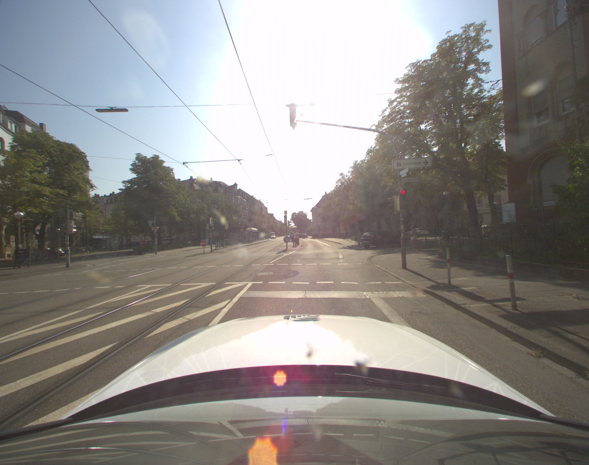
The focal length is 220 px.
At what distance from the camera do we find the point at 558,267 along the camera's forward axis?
544 centimetres

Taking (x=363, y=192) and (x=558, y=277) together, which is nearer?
(x=558, y=277)

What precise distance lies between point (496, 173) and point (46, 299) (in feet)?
107

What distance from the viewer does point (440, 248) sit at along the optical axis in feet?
32.7

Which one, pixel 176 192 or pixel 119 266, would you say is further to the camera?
pixel 176 192

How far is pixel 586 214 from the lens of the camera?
5.30m

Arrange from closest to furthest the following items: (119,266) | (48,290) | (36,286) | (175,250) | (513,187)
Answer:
1. (48,290)
2. (36,286)
3. (513,187)
4. (119,266)
5. (175,250)

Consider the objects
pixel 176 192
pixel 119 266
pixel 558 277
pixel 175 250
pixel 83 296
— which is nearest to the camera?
pixel 558 277

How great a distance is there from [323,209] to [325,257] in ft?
195

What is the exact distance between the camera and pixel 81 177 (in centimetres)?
2988

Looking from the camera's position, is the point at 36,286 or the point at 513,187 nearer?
the point at 36,286

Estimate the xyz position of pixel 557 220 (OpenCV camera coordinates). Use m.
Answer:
(6.66, -0.27, 5.67)

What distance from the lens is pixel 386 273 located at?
26.4ft

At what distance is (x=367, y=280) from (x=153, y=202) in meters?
31.5

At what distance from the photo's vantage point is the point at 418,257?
1114 cm

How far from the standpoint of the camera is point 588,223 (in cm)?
513

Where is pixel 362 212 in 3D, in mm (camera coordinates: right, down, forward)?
(8228, -2402, 28334)

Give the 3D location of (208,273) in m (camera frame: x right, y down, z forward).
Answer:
(-3.65, 1.71, 8.94)

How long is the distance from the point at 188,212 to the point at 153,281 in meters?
31.7

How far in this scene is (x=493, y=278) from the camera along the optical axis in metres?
5.96

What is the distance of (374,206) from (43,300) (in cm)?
2799

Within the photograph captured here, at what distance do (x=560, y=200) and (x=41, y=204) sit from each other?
1266 inches

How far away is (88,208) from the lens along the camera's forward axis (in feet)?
93.1
